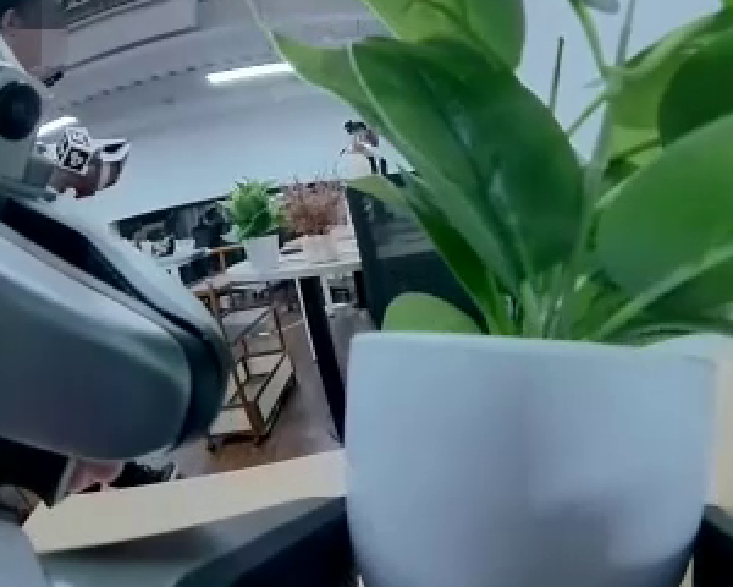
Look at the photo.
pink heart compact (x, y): no pink heart compact in view
point 284,483 → the small white pot at 526,483 length: 176 mm
depth at point 431,568: 51 mm
